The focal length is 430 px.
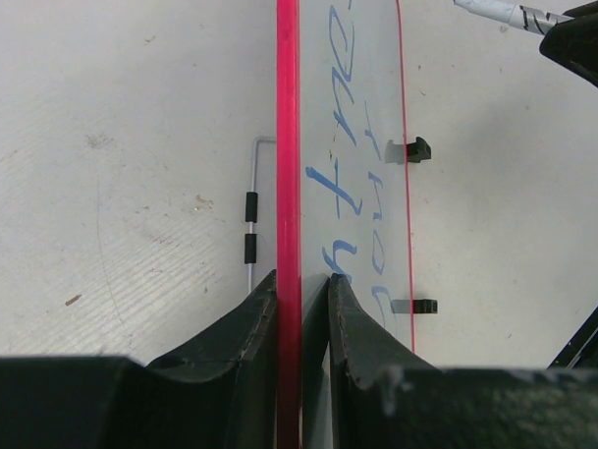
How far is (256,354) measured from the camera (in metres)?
0.081

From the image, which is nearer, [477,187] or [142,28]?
[142,28]

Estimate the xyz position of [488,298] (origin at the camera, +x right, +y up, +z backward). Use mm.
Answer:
(197, -76, -428)

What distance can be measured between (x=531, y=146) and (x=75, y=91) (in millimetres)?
464

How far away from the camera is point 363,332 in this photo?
0.089 metres

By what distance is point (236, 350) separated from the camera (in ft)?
0.264

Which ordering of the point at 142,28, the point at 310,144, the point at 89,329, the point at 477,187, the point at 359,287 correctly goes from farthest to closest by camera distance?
the point at 477,187 → the point at 142,28 → the point at 89,329 → the point at 359,287 → the point at 310,144

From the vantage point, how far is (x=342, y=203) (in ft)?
0.567

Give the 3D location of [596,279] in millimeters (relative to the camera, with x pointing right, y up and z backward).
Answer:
(344, -64, -468)

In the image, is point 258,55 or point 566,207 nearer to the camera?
point 258,55

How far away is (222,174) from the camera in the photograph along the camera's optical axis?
0.380 meters

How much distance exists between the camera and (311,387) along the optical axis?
0.382 feet

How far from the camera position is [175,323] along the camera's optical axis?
1.154 feet

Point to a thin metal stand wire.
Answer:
[251,213]

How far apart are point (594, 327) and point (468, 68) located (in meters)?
0.326

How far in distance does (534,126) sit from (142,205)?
1.410ft

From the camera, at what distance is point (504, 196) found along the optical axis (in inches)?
17.79

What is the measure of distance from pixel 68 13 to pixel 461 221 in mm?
408
